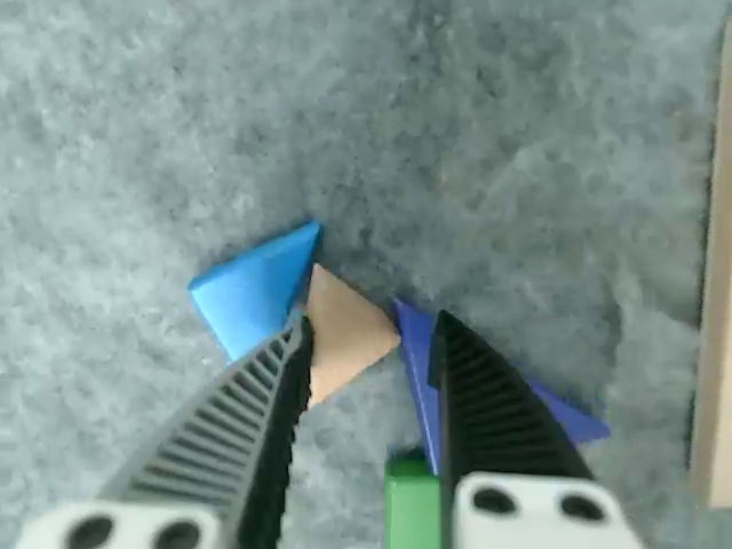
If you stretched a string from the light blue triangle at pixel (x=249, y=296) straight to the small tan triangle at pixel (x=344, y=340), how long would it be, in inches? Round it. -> 1
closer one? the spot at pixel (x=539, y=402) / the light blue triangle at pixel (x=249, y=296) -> spot at pixel (x=539, y=402)
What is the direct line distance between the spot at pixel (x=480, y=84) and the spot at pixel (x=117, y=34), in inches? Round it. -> 3
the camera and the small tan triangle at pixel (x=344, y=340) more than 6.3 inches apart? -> nope
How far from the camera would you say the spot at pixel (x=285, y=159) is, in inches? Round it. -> 5
